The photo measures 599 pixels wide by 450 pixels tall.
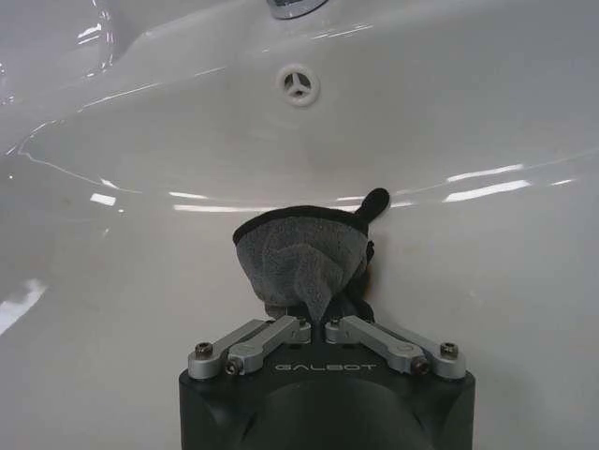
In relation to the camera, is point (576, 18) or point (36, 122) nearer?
point (576, 18)

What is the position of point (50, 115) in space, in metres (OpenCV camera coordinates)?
(-0.221, -0.101, 0.326)

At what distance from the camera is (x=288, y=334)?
147 millimetres

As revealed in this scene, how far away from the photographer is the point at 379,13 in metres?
0.21

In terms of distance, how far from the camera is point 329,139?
0.852 ft

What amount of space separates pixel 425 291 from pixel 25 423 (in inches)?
12.15

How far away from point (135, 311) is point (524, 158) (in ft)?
1.01

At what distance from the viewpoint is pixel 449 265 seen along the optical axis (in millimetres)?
233

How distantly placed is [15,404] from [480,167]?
388mm

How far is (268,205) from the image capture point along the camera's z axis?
0.30 metres

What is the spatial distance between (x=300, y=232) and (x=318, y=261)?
1.8 centimetres

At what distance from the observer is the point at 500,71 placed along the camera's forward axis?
0.20 metres

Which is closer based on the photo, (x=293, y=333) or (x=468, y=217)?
(x=293, y=333)

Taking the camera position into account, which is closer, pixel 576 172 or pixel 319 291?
pixel 319 291

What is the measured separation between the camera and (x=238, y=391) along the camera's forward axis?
110 mm

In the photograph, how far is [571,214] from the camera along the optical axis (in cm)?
20.8

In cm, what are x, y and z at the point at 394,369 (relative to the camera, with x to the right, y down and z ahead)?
(3.3, 4.7, 12.2)
